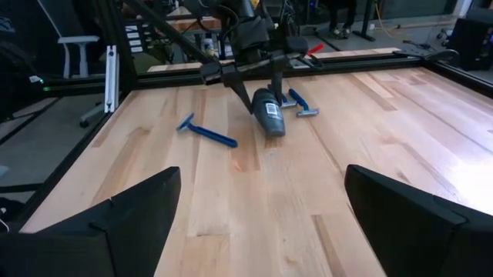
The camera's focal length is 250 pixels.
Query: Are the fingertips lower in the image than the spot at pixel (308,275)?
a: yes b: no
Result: b: no
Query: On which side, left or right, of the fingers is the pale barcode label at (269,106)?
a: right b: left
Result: a: right
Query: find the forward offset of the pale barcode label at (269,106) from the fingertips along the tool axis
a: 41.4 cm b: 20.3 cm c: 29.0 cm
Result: c: 29.0 cm
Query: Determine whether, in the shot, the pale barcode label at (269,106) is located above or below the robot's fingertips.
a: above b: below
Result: a: above
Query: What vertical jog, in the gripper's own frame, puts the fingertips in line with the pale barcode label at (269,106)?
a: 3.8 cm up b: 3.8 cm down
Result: b: 3.8 cm down
